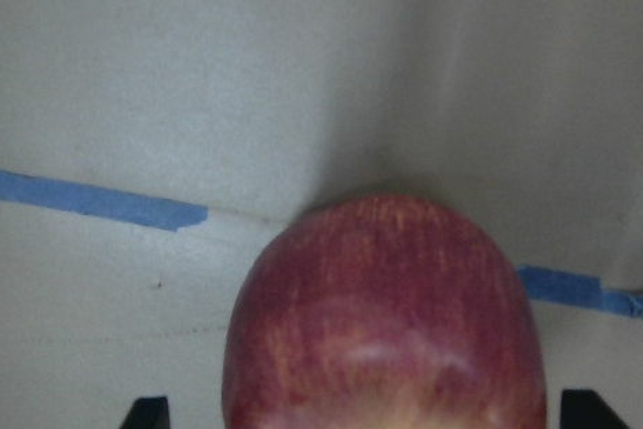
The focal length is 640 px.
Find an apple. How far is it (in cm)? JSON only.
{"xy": [383, 368], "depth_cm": 12.0}
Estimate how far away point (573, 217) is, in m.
0.17
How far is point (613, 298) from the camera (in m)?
0.17
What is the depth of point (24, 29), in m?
0.18
